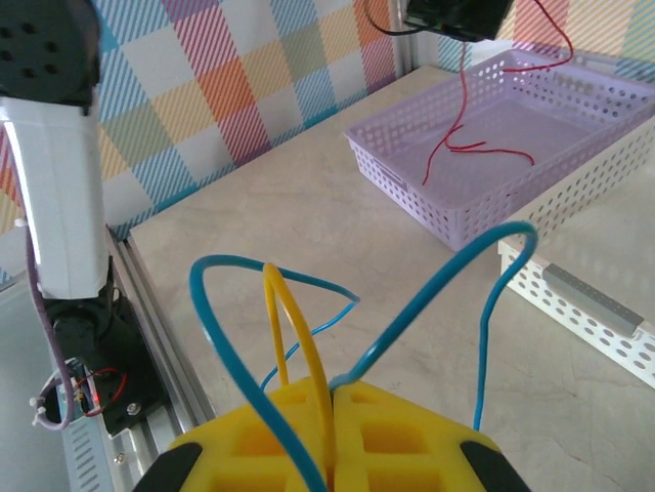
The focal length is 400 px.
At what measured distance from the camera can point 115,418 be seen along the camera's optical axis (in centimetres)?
43.7

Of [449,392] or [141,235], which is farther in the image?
[141,235]

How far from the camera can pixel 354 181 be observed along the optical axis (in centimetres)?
64.7

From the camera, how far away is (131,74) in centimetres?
63.1

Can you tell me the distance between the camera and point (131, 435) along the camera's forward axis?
42.8 centimetres

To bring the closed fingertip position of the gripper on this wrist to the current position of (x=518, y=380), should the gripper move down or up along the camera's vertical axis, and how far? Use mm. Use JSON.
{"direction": "down", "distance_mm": 90}

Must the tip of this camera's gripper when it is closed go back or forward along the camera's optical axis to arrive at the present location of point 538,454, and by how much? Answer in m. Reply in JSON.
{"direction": "forward", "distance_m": 0.238}

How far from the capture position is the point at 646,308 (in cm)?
39.1

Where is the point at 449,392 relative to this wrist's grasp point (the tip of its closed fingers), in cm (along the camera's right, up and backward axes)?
(12.0, -10.3, -29.1)

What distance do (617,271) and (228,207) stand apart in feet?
1.793

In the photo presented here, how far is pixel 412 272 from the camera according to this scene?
0.494 m

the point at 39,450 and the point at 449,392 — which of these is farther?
the point at 39,450

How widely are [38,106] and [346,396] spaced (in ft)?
1.010

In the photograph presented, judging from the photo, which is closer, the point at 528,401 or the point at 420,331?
the point at 528,401

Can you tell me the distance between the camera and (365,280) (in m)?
0.502

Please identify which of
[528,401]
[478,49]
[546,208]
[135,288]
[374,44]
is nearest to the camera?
[528,401]

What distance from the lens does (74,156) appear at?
12.10 inches

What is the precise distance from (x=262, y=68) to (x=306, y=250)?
1.296ft

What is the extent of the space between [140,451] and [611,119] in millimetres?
729

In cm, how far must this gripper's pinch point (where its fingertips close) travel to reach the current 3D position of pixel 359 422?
2.3

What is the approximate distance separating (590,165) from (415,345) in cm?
27.2

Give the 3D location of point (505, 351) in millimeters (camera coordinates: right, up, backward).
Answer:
(182, -103, -399)

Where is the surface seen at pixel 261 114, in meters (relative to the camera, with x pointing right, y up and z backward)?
(-0.121, 0.262, -0.792)

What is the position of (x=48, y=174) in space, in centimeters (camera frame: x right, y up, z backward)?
(-21.3, 5.7, -31.0)

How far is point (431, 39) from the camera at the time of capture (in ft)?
2.766

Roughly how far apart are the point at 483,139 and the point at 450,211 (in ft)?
0.870

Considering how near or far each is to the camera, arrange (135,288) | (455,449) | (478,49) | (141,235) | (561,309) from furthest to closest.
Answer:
1. (478,49)
2. (141,235)
3. (135,288)
4. (561,309)
5. (455,449)
